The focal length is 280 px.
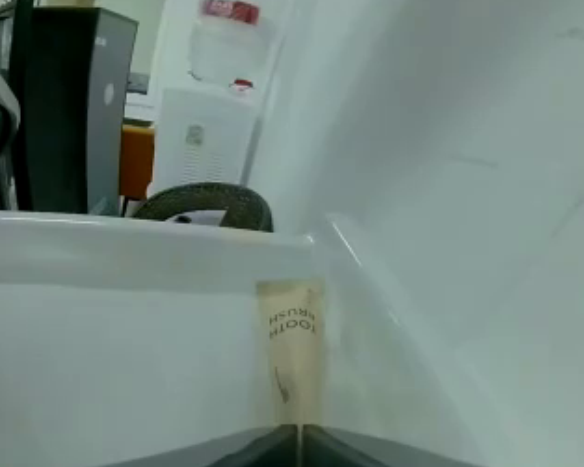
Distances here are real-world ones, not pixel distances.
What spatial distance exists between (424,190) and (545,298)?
0.357ft

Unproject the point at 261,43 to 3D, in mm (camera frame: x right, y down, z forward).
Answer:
(-100, -599, 829)

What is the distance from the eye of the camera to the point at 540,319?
95 millimetres

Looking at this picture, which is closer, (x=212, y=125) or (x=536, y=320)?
(x=536, y=320)

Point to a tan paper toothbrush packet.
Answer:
[292, 337]

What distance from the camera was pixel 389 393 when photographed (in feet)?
0.456

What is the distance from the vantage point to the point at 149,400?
12.7 cm

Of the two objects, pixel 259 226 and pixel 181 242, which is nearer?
pixel 181 242

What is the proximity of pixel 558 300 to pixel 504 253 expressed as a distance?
3.6cm

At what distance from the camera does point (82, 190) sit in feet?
3.017

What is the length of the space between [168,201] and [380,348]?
77.5 centimetres

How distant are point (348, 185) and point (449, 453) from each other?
25.1 cm

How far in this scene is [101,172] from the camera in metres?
1.034

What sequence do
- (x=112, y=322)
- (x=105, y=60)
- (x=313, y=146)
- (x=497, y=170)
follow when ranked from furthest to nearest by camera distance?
(x=105, y=60) → (x=313, y=146) → (x=112, y=322) → (x=497, y=170)

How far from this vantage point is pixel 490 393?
10.5cm

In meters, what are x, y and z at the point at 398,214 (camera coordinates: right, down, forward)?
(0.081, -0.016, 0.208)

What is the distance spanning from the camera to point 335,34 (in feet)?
1.397

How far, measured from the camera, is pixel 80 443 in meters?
0.100
